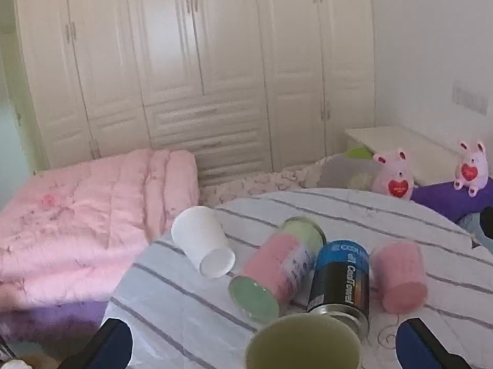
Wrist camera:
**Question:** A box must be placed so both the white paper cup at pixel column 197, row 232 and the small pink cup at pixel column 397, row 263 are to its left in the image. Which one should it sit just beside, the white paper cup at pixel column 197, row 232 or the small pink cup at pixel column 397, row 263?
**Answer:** the small pink cup

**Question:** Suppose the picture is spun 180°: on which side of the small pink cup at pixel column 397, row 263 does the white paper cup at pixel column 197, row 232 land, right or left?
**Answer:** right

